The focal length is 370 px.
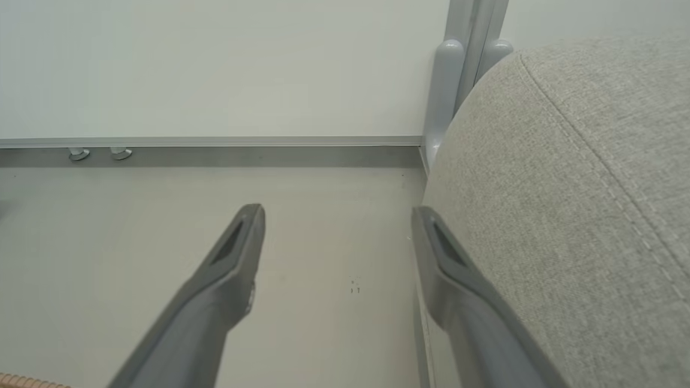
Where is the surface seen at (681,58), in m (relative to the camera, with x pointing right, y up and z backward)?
(0.171, 0.069, -0.186)

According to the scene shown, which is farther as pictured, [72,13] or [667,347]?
[72,13]

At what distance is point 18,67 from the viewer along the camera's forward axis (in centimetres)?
51.0

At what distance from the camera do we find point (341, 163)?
666mm

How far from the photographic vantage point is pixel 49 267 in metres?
0.489

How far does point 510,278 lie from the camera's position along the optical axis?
0.554 ft

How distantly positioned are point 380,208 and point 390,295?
154 millimetres

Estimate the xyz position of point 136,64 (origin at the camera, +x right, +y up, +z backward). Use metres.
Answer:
(-0.306, 0.190, -0.515)

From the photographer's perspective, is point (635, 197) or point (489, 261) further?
point (489, 261)

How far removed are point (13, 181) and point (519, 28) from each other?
2.868 ft

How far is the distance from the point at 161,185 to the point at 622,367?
651 millimetres

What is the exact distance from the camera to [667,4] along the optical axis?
0.462 meters

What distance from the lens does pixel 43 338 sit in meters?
0.415

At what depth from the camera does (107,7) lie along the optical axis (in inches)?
18.08

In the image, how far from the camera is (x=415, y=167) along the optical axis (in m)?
0.654

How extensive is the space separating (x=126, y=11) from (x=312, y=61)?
0.849 ft

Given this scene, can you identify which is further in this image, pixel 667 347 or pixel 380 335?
pixel 380 335
